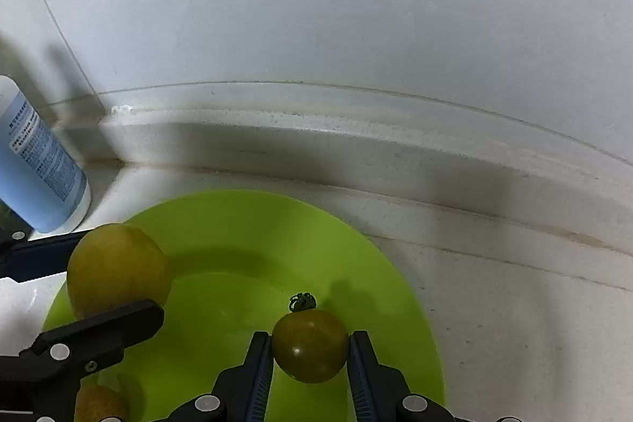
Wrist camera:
If a person described the brown round fruit near (309, 339) as being to the left of the yellow-green fruit near (118, 266) here, did they get it right?
no

In which direction, right or left, would the yellow-green fruit near (118, 266) travel across the frame if it were brought toward the middle?
right

